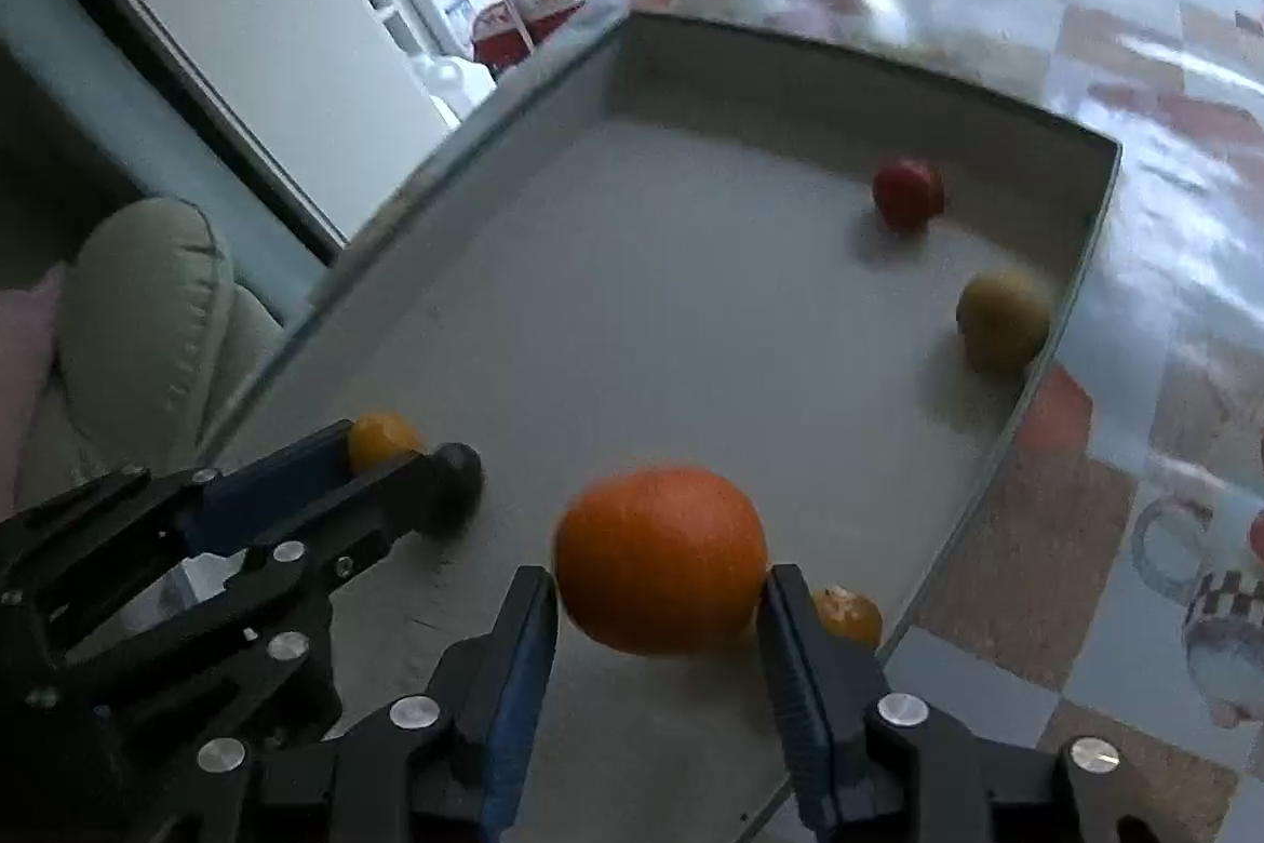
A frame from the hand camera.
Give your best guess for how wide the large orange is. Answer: 37 mm
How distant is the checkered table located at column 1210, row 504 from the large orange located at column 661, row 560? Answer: 157 mm
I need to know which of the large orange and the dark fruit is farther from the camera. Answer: the dark fruit
